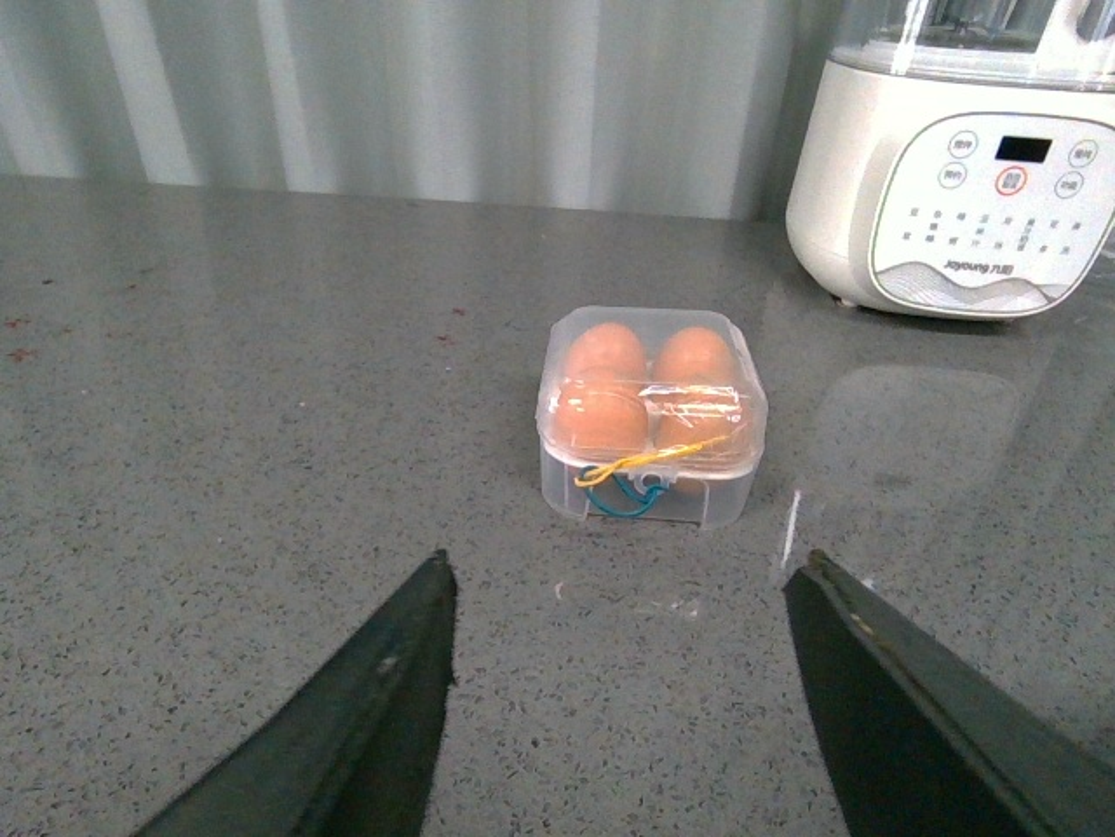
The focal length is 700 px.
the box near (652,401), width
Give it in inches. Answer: 3.9 in
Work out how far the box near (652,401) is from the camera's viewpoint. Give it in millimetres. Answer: 304 mm
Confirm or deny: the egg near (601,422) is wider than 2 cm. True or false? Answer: true
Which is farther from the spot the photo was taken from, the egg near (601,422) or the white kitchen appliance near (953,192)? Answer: the white kitchen appliance
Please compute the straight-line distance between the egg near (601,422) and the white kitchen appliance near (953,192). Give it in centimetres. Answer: 33.4 cm
